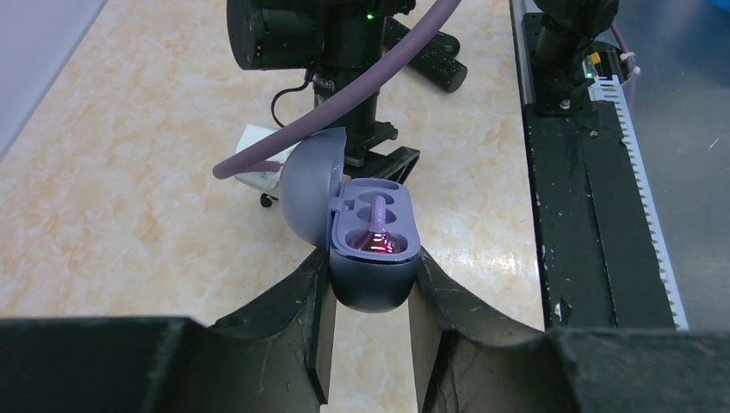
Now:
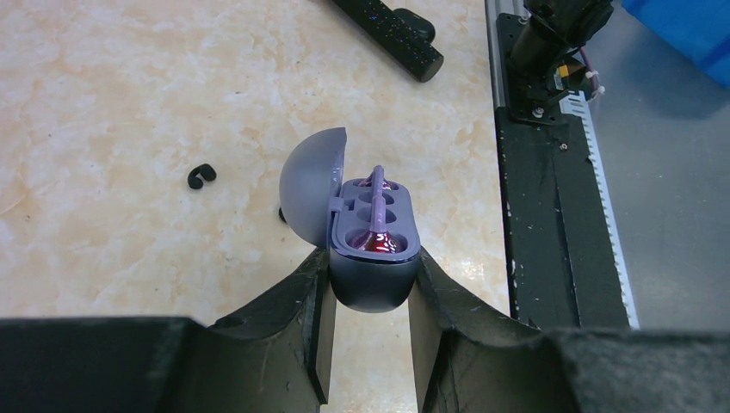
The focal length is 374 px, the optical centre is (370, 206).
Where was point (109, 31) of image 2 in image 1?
[197, 92]
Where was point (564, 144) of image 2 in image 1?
[594, 131]
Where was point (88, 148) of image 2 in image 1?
[189, 184]
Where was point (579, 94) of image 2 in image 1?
[612, 78]
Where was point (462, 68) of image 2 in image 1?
[489, 73]
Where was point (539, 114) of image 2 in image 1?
[566, 106]
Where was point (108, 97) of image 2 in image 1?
[199, 143]
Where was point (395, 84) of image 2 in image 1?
[425, 98]
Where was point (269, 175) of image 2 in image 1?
hidden
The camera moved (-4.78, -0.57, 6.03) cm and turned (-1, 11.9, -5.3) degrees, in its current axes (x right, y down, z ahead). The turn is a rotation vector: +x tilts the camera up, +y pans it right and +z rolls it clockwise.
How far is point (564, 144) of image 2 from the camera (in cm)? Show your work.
Same point in image 1: (594, 131)
Lens distortion: small
Corrected for the turn = (594, 131) rotated by (1, -11.9, 5.3) degrees = (505, 147)
Disparity in x = 505 − 564 = -59 px
Pixels from centre = 505 − 370 = 135 px
Depth = (focal length × move right − pixels from centre × move ahead) / disparity = (374 × (-4.78) − 135 × 6.03) / (-59) = (-1787.72 − 814.05) / (-59) = -2601.77 / (-59) = 44.1 cm
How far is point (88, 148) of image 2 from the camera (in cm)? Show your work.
Same point in image 1: (189, 184)
Lens distortion: small
Corrected for the turn = (189, 184) rotated by (1, -11.9, 5.3) degrees = (84, 151)
Disparity in x = 84 − 88 = -4 px, too small to triangulate
Depth ≈ 35.4 cm
